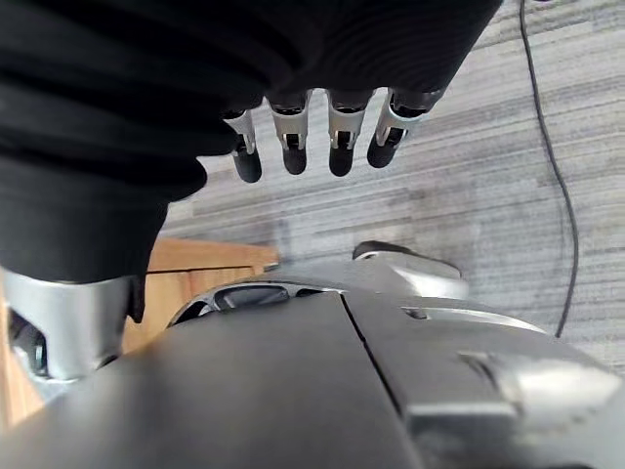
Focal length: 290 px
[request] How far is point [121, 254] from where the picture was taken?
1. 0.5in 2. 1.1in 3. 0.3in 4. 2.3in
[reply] 4.
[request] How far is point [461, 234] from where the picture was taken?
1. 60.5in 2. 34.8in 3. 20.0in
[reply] 3.
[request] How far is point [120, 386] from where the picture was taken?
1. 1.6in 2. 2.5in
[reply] 2.
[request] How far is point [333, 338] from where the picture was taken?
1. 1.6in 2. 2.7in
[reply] 2.
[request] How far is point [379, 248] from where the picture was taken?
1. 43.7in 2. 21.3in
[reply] 2.
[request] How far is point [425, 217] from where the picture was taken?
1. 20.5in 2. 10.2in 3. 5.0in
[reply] 1.
